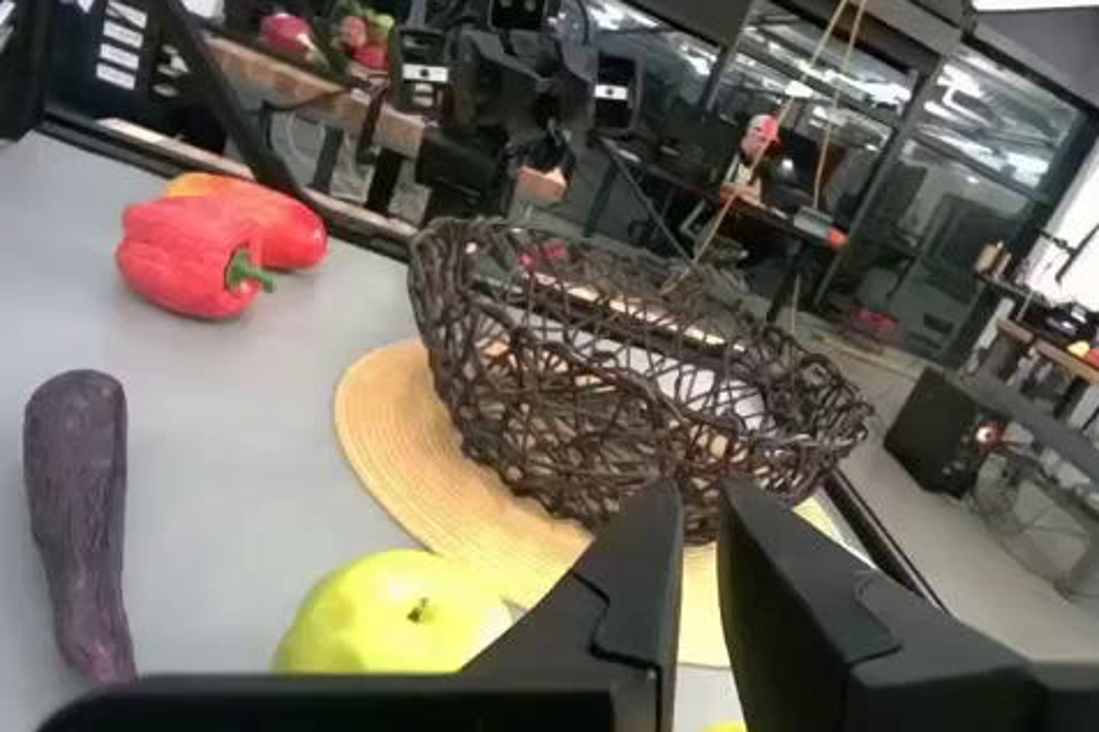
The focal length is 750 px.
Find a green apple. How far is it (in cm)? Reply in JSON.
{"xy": [402, 615], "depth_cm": 23.7}
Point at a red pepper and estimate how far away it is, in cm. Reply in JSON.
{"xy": [192, 243], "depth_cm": 45.0}
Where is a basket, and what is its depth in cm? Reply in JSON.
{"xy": [617, 384], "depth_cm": 36.7}
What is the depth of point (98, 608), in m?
0.247
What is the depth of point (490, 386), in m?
0.393
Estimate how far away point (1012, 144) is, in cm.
501.6
